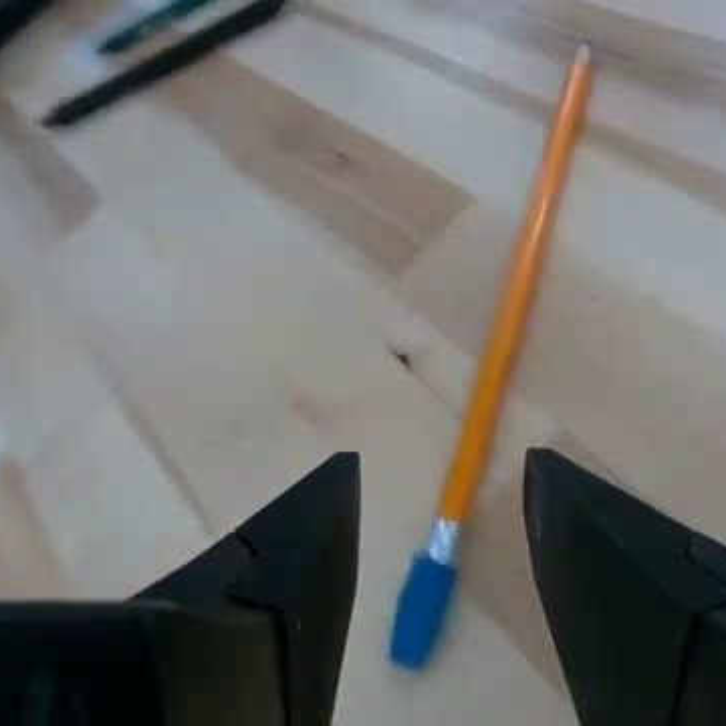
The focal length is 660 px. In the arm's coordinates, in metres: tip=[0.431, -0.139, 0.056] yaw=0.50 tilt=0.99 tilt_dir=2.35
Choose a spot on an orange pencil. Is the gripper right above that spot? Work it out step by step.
Orange pencil: pixel (513, 303)
Where the gripper would land: (526, 576)
Offset right in the picture ≈ 0.007 m
Offset up in the picture ≈ 0.075 m
Picture right, in the arm's axes = (cos(yaw), sin(yaw)) = (cos(0.50), sin(0.50)) = (0.878, 0.479)
Picture up, in the arm's axes = (-sin(yaw), cos(yaw)) = (-0.479, 0.878)
Move = offset right · picture right + offset up · picture up = 0.007 · (0.878, 0.479) + 0.075 · (-0.479, 0.878) = (-0.030, 0.069) m
New position = tip + move = (0.431, -0.139) + (-0.030, 0.069) = (0.401, -0.070) m
Length of the move = √((-0.030)² + 0.069²) = 0.075 m
Lined up (within 0.02 m)? 0.075 ≥ 0.02, so no
